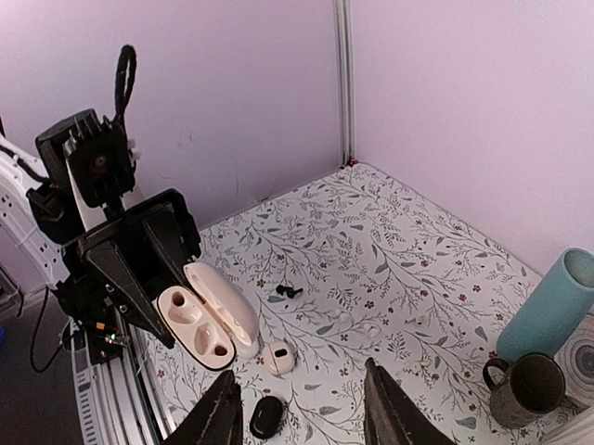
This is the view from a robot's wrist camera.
Reading the camera's view from left to right, is the gripper reached after the teal cup? No
Would shoving the teal cup rightward bring it closer to the middle of the picture? No
